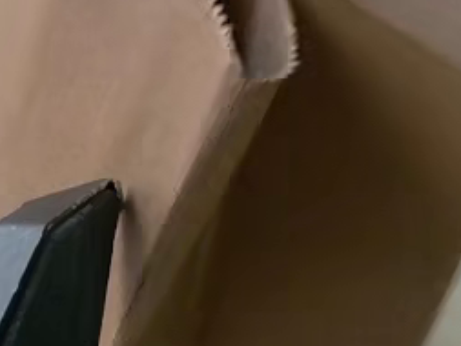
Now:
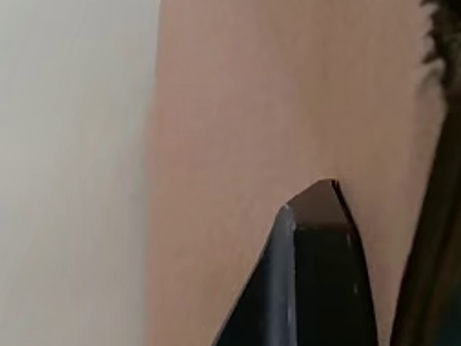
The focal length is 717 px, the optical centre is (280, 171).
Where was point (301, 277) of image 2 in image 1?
on the gripper
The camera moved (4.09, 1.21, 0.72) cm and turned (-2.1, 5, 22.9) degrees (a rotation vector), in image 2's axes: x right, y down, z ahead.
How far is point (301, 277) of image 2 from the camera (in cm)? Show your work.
Match in image 1: it moves with the camera, so can't triangulate
Estimated depth ≈ 6.9 cm
